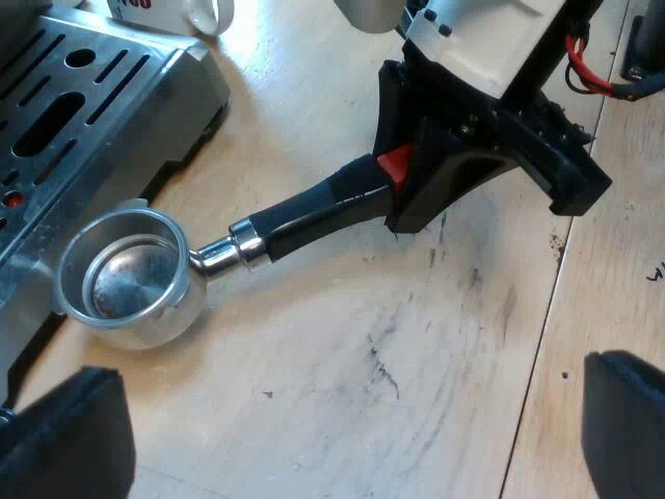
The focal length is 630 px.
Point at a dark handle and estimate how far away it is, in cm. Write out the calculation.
Position in the image: (356, 194)
Endpoints: (265, 244), (389, 178)
Size in the image = √((389 − 265)² + (244 − 178)²) = 140 px
Actual size ≈ 7.0 cm
Distance from the camera = focal length × actual size / size in the image = 630 × 7.0 / 140 = 31.5 cm
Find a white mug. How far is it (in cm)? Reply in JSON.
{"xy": [192, 20], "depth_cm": 48.7}
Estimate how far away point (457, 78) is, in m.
0.261
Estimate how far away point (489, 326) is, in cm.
34.7
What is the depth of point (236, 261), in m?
0.304
